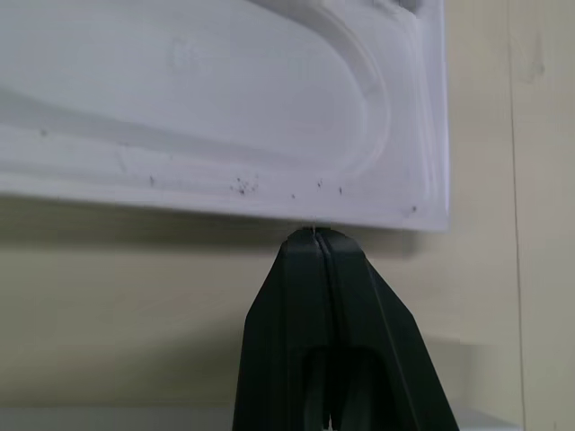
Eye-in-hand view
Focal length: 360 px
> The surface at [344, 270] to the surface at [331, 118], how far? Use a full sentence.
The distance separating the surface at [344, 270] and the surface at [331, 118] is roughly 6.7cm.
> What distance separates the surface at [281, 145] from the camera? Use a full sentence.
The distance from the camera to the surface at [281, 145] is 10.5cm.
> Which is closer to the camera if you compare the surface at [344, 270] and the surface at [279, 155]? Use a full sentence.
Of the surface at [344, 270] and the surface at [279, 155], the shallower in depth is the surface at [344, 270].
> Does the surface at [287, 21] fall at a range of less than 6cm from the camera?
No
